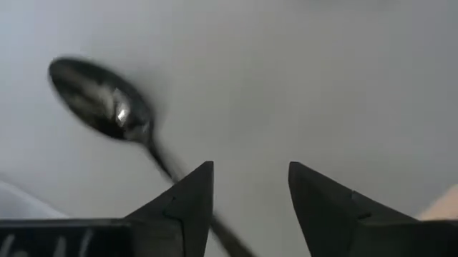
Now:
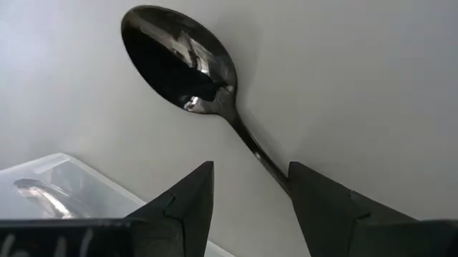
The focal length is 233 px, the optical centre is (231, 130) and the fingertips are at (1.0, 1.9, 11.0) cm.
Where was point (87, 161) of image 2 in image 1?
[11, 180]
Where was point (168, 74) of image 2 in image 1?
[93, 110]
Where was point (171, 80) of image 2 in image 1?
[96, 115]
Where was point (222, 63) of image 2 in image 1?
[139, 107]
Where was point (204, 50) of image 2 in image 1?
[124, 95]
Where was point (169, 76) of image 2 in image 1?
[94, 112]
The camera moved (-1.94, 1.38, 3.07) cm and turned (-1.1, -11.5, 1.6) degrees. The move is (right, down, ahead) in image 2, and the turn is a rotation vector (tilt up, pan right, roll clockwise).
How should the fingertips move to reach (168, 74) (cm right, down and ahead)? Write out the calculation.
In image 1: (93, 110)
Lens distortion: small
Without the rotation = (93, 110) rotated by (1.1, 11.5, -1.6) degrees = (149, 110)
Disparity in y = 110 - 74 = 36 px
Pixels from centre = 110 - 130 = -20 px
Depth = (focal length * move down - pixels from centre * move ahead) / disparity = (233 * 1.38 - (-20) * 3.07) / 36 = (321.54 - (-61.4)) / 36 = 382.94 / 36 = 10.6 cm
Right of the camera = (x - centre x) * depth / focal length = (168 - 231) * 10.6 / 233 = -2.9 cm
Down from the camera = (y - centre y) * depth / focal length = (74 - 130) * 10.6 / 233 = -2.5 cm
From the fingertips = (right, down, depth) - fingertips = (-2.9, -2.5, 10.6) - (1.0, 1.9, 11.0) = (-3.9, -4.4, -0.4) cm
If I closed now, would that point be between the fingertips? no
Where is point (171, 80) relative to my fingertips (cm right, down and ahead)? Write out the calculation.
In image 1: (96, 115)
Lens distortion: small
Without the rotation = (96, 115) rotated by (1.1, 11.5, -1.6) degrees = (152, 115)
Disparity in y = 115 - 80 = 35 px
Pixels from centre = 115 - 130 = -15 px
Depth = (focal length * move down - pixels from centre * move ahead) / disparity = (233 * 1.38 - (-15) * 3.07) / 35 = (321.54 - (-46.05)) / 35 = 367.59 / 35 = 10.5 cm
Right of the camera = (x - centre x) * depth / focal length = (171 - 231) * 10.5 / 233 = -2.7 cm
Down from the camera = (y - centre y) * depth / focal length = (80 - 130) * 10.5 / 233 = -2.3 cm
From the fingertips = (right, down, depth) - fingertips = (-2.7, -2.3, 10.5) - (1.0, 1.9, 11.0) = (-3.7, -4.2, -0.5) cm
If I closed now, would that point be between the fingertips? no
